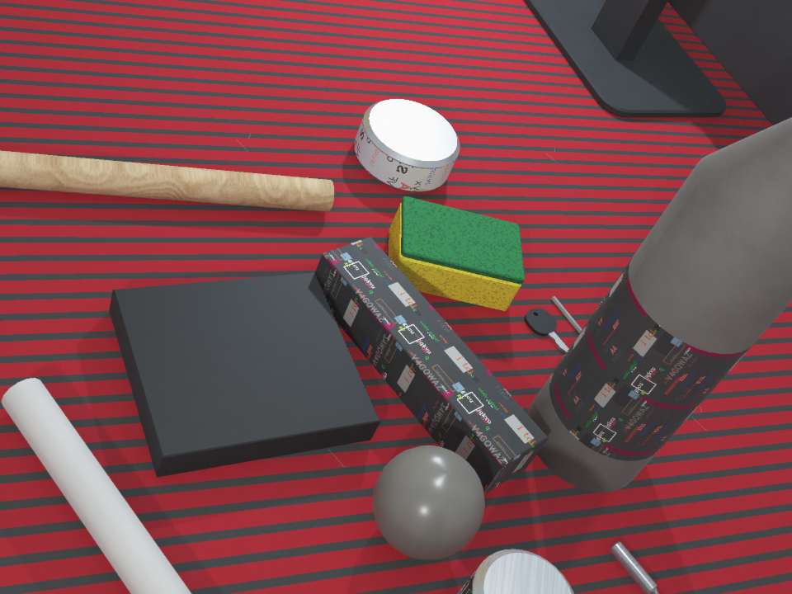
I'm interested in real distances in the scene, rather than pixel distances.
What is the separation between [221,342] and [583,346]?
0.231 m

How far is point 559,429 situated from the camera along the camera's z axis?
0.682 m

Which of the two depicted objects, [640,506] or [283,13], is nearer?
[640,506]

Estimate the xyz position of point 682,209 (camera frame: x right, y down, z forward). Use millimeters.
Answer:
(159, -48, 568)

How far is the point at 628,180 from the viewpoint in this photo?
0.965 meters

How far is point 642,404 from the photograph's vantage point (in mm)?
632

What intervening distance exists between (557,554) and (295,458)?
0.178m

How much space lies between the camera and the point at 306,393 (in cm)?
65.0

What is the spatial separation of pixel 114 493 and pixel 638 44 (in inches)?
30.00

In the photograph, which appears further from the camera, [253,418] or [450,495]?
[253,418]

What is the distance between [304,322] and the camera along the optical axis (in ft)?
2.261

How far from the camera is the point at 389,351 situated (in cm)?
69.3

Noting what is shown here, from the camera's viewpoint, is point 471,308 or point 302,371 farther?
point 471,308

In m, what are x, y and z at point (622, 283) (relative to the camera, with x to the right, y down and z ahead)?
(0.137, -0.008, 0.622)

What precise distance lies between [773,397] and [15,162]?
60.1 centimetres

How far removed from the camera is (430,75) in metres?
0.977

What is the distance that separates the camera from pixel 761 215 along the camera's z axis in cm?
53.4
